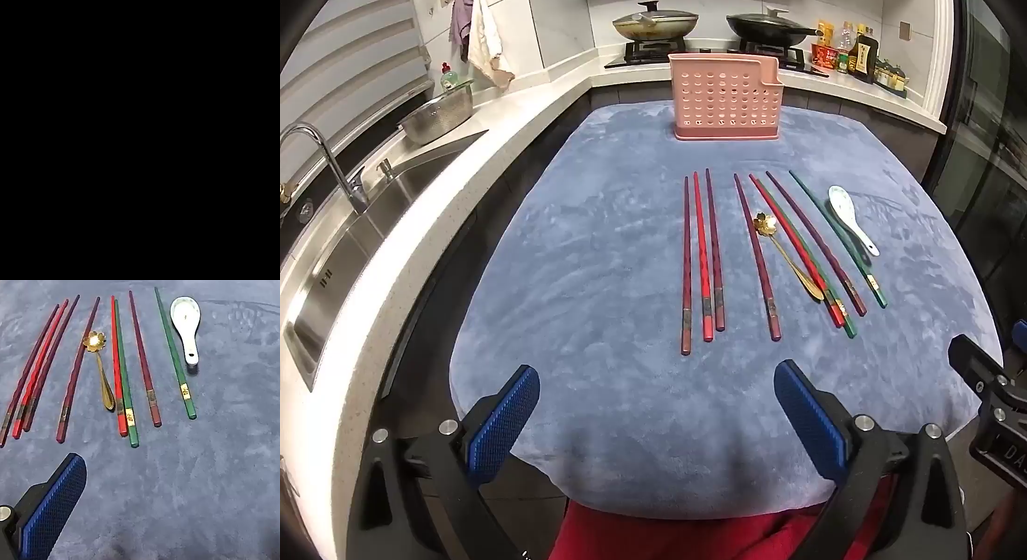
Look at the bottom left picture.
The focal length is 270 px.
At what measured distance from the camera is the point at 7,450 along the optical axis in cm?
26.9

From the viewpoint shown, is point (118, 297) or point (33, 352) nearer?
point (33, 352)

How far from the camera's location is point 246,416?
244 millimetres

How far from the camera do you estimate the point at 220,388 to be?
26.6 cm

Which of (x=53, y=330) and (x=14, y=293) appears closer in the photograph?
(x=53, y=330)

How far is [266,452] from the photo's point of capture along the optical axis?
22.1cm

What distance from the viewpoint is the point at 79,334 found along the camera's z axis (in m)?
0.345

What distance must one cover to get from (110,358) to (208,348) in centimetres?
11.7

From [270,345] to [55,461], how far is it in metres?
0.275

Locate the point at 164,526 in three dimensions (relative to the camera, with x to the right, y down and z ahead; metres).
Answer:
(0.017, 0.086, 0.205)

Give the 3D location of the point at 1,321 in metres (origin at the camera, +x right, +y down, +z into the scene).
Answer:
(-0.250, -0.156, 0.403)

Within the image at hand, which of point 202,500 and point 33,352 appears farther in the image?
point 33,352

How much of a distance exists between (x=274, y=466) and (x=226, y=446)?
0.156ft

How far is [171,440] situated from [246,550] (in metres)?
0.118

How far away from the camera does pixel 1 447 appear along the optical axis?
27.1 cm

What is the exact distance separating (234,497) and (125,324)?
0.255m

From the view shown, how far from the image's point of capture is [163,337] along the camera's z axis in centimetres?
31.8

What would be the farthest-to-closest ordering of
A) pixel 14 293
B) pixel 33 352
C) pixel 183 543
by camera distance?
pixel 14 293 → pixel 33 352 → pixel 183 543

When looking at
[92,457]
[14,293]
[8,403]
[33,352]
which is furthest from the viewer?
[14,293]

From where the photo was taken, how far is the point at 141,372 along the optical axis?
0.294 metres

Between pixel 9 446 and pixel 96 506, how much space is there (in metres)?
0.122

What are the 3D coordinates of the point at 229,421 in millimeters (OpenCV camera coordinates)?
(84, 2, 245)

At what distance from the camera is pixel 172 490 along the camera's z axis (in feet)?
0.723
